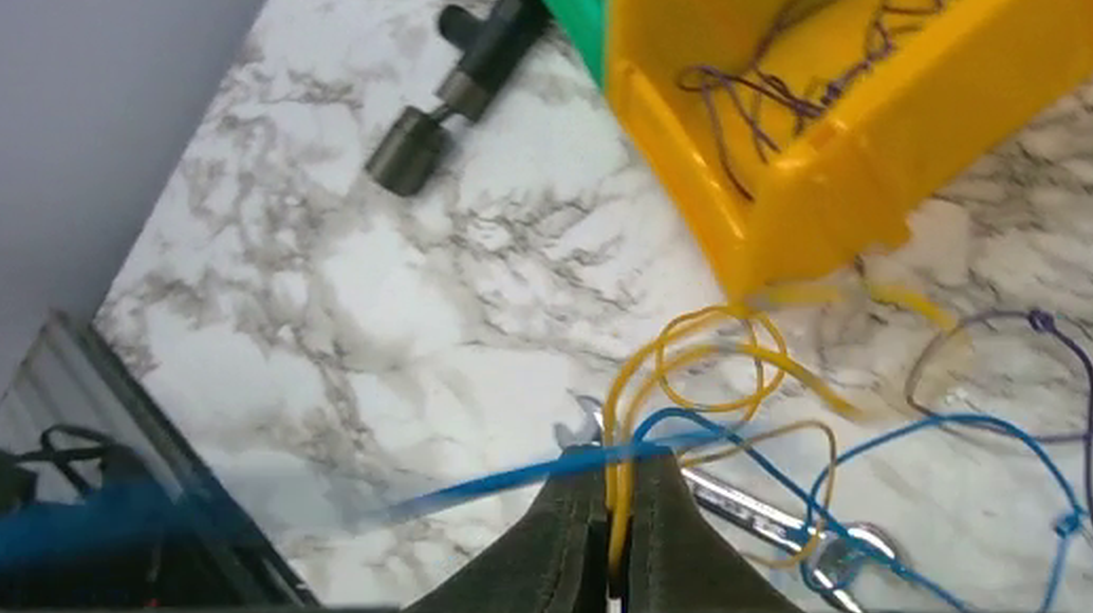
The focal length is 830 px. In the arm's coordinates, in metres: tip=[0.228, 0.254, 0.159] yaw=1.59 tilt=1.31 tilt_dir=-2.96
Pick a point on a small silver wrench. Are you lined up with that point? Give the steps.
Small silver wrench: pixel (836, 563)
Spot straight below the gripper: (870, 563)
Gap right in the image ≈ -0.011 m
Gap up in the image ≈ 0.001 m
Image right, in the arm's axes = (cos(yaw), sin(yaw)) = (cos(1.59), sin(1.59)) = (-0.019, 1.000)
Image up, in the arm's axes = (-sin(yaw), cos(yaw)) = (-1.000, -0.019)
Move = gap right * image right + gap up * image up = -0.011 * (-0.019, 1.000) + 0.001 * (-1.000, -0.019) = (-0.001, -0.011) m
Goal = tip + move = (0.228, 0.254) + (-0.001, -0.011) = (0.227, 0.243) m
Length of the move = sqrt((-0.001)^2 + (-0.011)^2) = 0.011 m
Lined up (within 0.02 m)? 0.011 < 0.02, so yes
